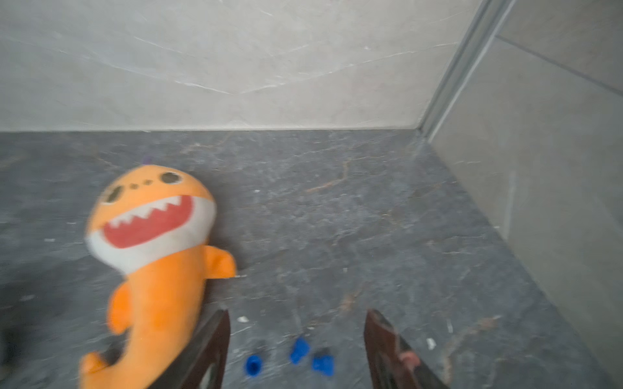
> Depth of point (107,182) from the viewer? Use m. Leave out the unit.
0.341
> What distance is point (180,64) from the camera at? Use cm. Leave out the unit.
38.9
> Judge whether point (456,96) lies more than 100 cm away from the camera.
no
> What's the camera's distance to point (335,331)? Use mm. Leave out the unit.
240
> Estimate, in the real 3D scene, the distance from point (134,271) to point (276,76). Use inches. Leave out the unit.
14.7
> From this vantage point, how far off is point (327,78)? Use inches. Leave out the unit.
17.4
